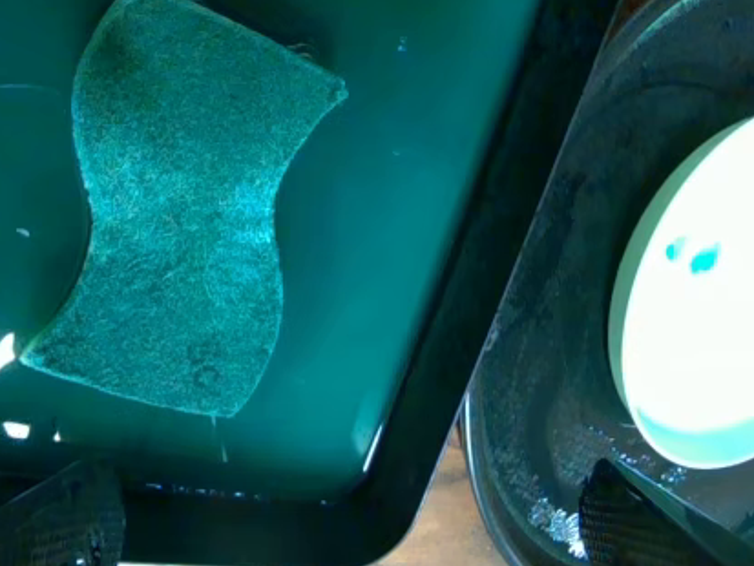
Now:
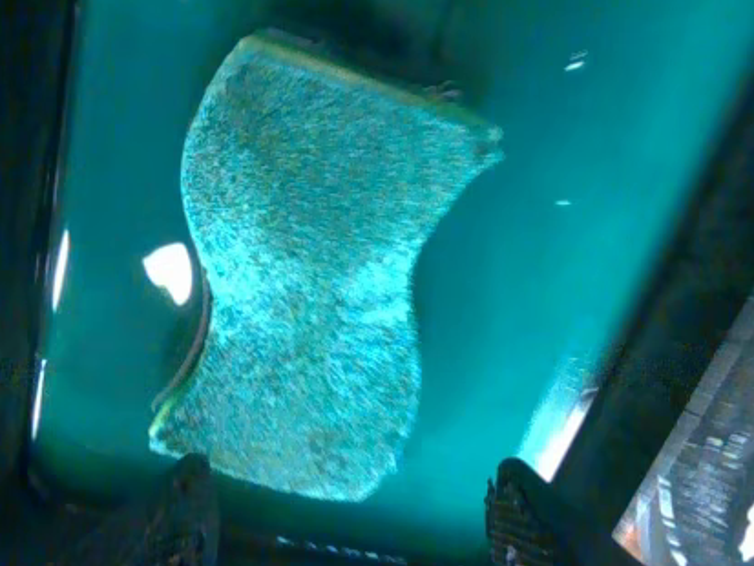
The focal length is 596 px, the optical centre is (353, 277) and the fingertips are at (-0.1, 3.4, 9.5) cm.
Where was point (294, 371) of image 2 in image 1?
[176, 279]
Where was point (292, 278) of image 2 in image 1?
[175, 190]
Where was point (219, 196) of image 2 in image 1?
[111, 112]
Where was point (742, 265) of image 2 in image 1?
[522, 195]
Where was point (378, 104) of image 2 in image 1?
[254, 41]
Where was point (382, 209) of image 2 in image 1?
[255, 132]
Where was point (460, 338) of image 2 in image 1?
[314, 273]
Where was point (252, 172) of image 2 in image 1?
[144, 91]
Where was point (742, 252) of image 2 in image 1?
[521, 185]
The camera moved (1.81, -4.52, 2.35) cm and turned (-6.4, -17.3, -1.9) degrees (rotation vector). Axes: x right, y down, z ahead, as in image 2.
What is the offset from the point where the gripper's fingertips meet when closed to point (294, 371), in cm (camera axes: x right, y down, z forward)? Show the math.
In image 1: (176, 279)
Lens distortion: small
Without the rotation = (176, 279) rotated by (6.4, 17.3, 1.9) degrees = (362, 210)
Disparity in y = 210 - 371 = -161 px
Pixels from centre = 210 - 277 = -67 px
Depth = (focal length × move down - pixels from centre × move ahead) / disparity = (596 × (-4.52) - (-67) × 2.35) / (-161) = (-2693.92 - (-157.45)) / (-161) = -2536.47 / (-161) = 15.8 cm
Right of the camera = (x - centre x) × depth / focal length = (294 - 353) × 15.8 / 596 = -1.6 cm
Down from the camera = (y - centre y) × depth / focal length = (371 - 277) × 15.8 / 596 = 2.5 cm
Offset = (right, down, depth) - fingertips = (-1.6, 2.5, 15.8) - (-0.1, 3.4, 9.5) = (-1.5, -0.9, 6.3) cm
Between the fingers? no
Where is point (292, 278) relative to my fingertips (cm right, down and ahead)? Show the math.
In image 1: (175, 190)
Lens distortion: small
Without the rotation = (175, 190) rotated by (6.4, 17.3, 1.9) degrees = (362, 122)
Disparity in y = 122 - 278 = -156 px
Pixels from centre = 122 - 277 = -155 px
Depth = (focal length × move down - pixels from centre × move ahead) / disparity = (596 × (-4.52) - (-155) × 2.35) / (-156) = (-2693.92 - (-364.25)) / (-156) = -2329.67 / (-156) = 14.9 cm
Right of the camera = (x - centre x) × depth / focal length = (292 - 353) × 14.9 / 596 = -1.5 cm
Down from the camera = (y - centre y) × depth / focal length = (278 - 277) × 14.9 / 596 = 0.0 cm
Offset = (right, down, depth) - fingertips = (-1.5, 0.0, 14.9) - (-0.1, 3.4, 9.5) = (-1.4, -3.4, 5.4) cm
Between the fingers? no
